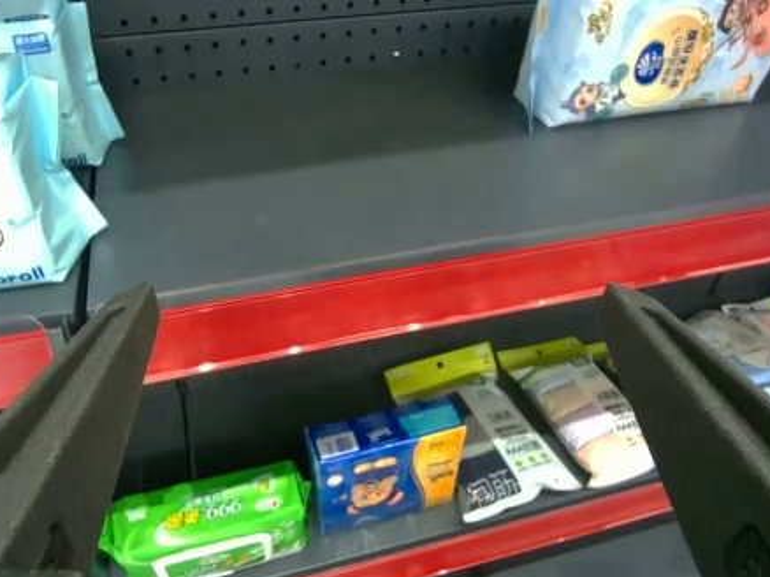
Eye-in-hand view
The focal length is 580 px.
Input: Suppose the picture is spun 180°: on which side of the light blue printed pack at pixel (626, 58) does the green wipes pack at pixel (192, 530) land, right or left?
Output: right
Input: Is the left half of the image free of the green wipes pack at pixel (192, 530)?
Output: no
Input: Suppose the light blue printed pack at pixel (626, 58) gets nudged to the left in the picture; would it end up more centred?
Output: yes
Input: If fog creeps into the image from the bottom edge, which of the light blue printed pack at pixel (626, 58) or the green wipes pack at pixel (192, 530) is swallowed first?
Output: the green wipes pack
